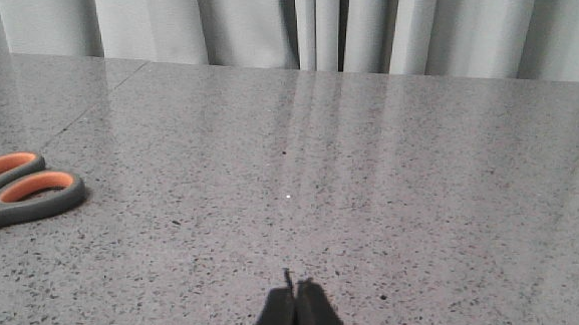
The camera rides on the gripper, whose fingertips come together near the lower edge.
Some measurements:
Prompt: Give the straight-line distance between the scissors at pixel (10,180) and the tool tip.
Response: Around 10.2 in to the scissors at pixel (10,180).

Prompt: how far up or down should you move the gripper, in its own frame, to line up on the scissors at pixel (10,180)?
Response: The gripper should go 1.2 in down.

